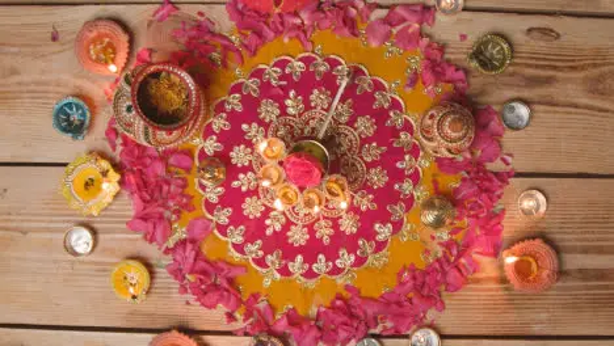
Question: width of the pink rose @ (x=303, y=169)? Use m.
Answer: 0.047 meters.

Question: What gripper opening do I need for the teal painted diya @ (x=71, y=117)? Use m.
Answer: 0.045 meters.

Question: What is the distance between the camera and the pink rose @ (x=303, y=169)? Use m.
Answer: 0.816 meters.

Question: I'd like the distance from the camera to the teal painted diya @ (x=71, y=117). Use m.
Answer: 0.911 meters.

